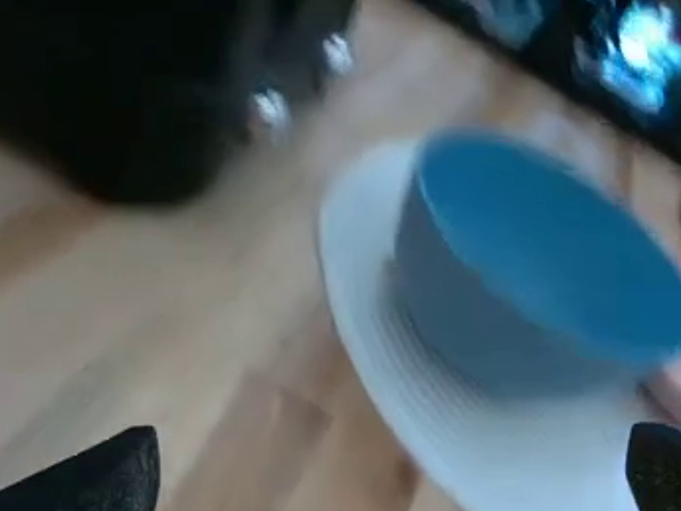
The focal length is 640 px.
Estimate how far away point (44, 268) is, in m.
0.26
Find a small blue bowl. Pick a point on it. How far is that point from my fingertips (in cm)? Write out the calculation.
Where the fingertips would meet: pixel (396, 456), depth ~ 11.0 cm
Small blue bowl: pixel (543, 294), depth ~ 34.9 cm
Forward = object depth - fingertip depth = 34.9 - 11.0 = 23.9 cm
Right of the fingertips ~ 10.2 cm
Down from the fingertips ~ -4.6 cm
Distance = sqrt(forward**2 + right**2 + down**2) = sqrt(23.9**2 + 10.2**2 + (-4.6)**2) = 26.4 cm
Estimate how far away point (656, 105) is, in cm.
66.1
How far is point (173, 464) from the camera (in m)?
0.23
